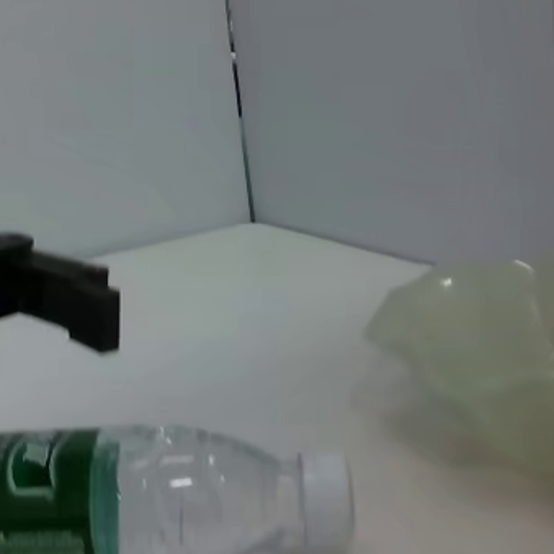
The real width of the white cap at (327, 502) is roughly 2 cm.
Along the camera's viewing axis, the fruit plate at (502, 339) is 55 cm out.
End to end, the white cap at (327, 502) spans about 3 cm.
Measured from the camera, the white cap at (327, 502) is 37 cm away.
